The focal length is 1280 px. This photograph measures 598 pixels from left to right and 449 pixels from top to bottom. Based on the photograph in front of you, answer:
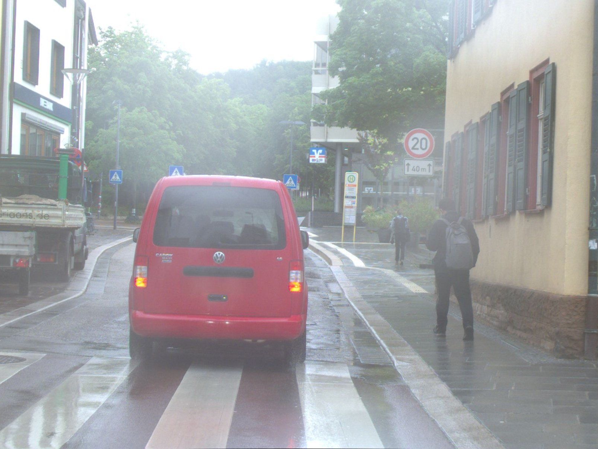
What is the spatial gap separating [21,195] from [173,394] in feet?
51.1

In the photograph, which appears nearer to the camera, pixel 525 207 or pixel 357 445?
pixel 357 445

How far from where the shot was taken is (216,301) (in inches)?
456

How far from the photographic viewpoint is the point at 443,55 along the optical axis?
1116 inches

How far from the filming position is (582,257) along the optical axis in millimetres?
12915

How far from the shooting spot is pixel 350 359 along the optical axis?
13.5 m

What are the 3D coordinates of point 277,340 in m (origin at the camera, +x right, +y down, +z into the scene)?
(-0.20, 1.04, 11.58)

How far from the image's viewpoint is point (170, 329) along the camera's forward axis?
37.8 ft

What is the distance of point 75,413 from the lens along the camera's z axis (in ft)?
30.3

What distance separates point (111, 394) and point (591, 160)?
561 cm

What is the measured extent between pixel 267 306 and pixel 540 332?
404 cm

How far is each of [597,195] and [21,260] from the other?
376 inches

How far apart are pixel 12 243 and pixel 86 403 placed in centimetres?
981

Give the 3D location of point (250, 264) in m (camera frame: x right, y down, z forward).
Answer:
(-0.44, 0.36, 11.63)

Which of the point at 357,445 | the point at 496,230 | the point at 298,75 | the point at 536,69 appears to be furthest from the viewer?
the point at 298,75

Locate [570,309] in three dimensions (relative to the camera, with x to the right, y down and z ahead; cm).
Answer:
(272, 85, 1287)

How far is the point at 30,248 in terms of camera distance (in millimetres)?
19117

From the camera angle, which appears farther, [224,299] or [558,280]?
[558,280]

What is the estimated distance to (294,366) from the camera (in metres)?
11.8

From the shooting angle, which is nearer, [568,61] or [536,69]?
[568,61]

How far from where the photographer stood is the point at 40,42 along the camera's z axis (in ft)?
133

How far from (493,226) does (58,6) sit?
86.9 ft

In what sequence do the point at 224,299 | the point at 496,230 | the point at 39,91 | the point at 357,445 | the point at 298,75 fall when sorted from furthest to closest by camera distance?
1. the point at 39,91
2. the point at 298,75
3. the point at 496,230
4. the point at 224,299
5. the point at 357,445
